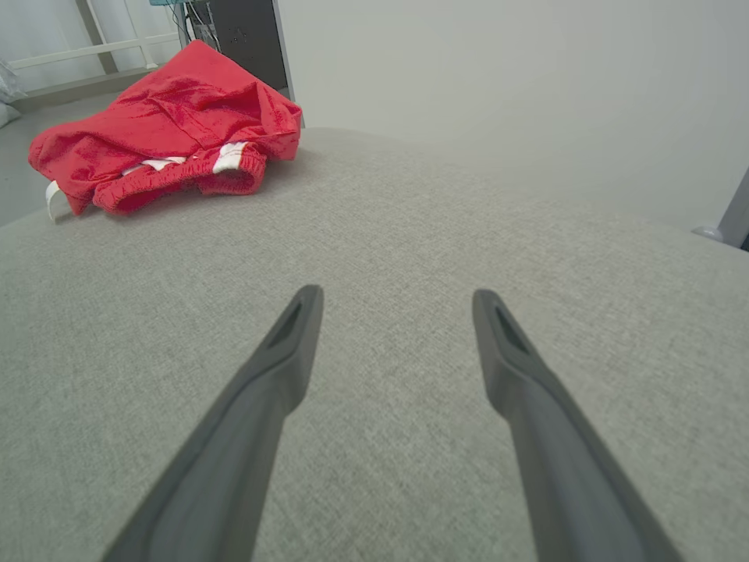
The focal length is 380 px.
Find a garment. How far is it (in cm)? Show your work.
Pixel: (193, 129)
Opposite edges: (71, 208), (270, 88)
Apparent size = √((270 - 71)² + (208 - 88)²) = 232 px
Real size ≈ 19.9 cm
Distance = focal length · real size / apparent size = 380 · 19.9 / 232 = 32.6 cm
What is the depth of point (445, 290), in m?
0.22
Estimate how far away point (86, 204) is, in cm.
32.3
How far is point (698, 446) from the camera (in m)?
0.14
